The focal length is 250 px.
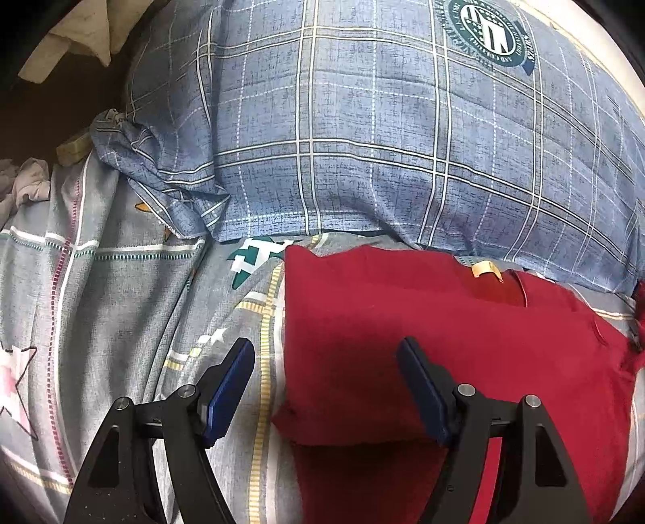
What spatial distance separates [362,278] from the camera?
0.724ft

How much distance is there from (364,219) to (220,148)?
18.9 centimetres

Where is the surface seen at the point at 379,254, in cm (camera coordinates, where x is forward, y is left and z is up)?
(24.7, -5.5, 1.9)

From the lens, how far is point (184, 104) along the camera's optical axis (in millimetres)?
205

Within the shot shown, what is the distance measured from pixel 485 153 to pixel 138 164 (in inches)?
15.65

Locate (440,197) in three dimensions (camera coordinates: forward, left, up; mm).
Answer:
(247, -128, 85)

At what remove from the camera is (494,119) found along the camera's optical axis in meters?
0.20

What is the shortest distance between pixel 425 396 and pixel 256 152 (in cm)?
26.9

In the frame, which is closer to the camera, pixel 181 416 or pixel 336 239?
pixel 181 416

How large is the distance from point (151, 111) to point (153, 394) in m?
0.32

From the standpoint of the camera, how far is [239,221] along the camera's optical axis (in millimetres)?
291

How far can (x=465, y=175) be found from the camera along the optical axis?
0.757ft

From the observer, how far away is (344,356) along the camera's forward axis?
0.482 ft

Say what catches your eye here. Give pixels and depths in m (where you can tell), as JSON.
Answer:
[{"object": "blue plaid pillow", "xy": [363, 121], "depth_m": 0.224}, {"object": "grey patterned bedsheet", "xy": [121, 302], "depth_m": 0.165}, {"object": "red garment", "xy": [423, 323]}]

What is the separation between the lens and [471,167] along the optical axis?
226 millimetres

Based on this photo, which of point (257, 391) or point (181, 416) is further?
point (257, 391)

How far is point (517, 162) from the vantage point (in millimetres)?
214

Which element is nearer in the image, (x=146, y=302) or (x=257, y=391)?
(x=257, y=391)
